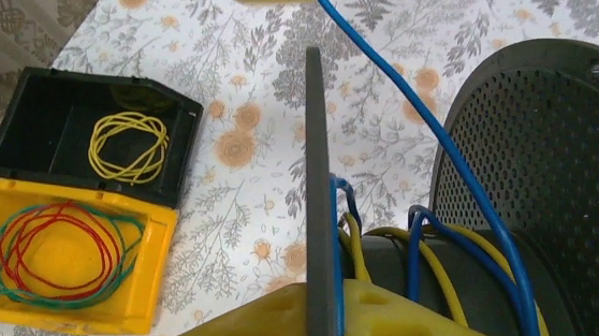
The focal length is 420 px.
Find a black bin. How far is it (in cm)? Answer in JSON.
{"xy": [40, 145], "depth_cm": 45.8}
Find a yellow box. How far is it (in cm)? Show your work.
Location: (126, 311)
Opposite edges: (56, 330), (76, 188)
Span in the image = sqrt((76 - 56)^2 + (330 - 188)^2) = 143 px
Real span: about 12.3 cm
Depth = focal length * real span / span in the image = 420 * 12.3 / 143 = 36.1 cm
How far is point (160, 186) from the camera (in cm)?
42.0
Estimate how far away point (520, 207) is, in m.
0.14
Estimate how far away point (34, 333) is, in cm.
42.0
